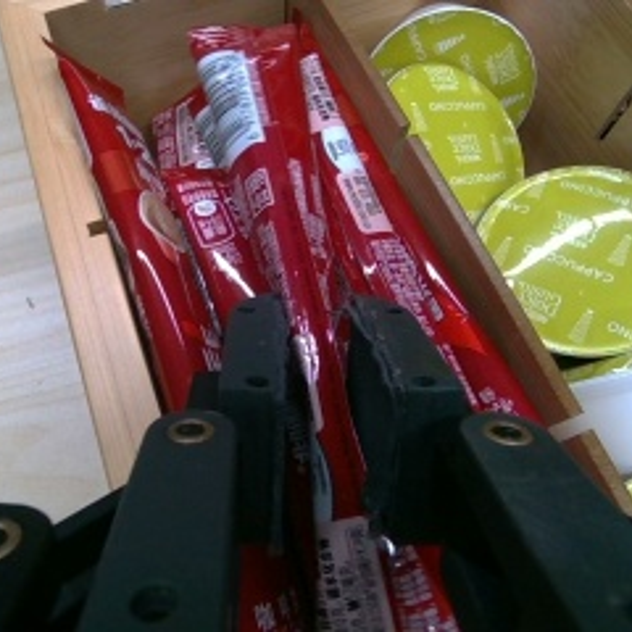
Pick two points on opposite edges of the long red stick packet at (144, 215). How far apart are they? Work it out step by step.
Physical size ≈ 1.3 cm
Edge pixels: (108, 228), (168, 208)
Size in the image = sqrt((168 - 108)^2 + (228 - 208)^2) = 63 px
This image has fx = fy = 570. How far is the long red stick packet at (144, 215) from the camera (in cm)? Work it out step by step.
Distance from the camera = focal length * physical size / size in the image = 570 * 1.3 / 63 = 11.8 cm
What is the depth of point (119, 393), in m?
0.10
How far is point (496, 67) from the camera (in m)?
0.17
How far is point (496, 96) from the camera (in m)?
0.18
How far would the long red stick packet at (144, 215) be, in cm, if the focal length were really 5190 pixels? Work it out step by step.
Distance from the camera = focal length * physical size / size in the image = 5190 * 1.3 / 63 = 107.1 cm
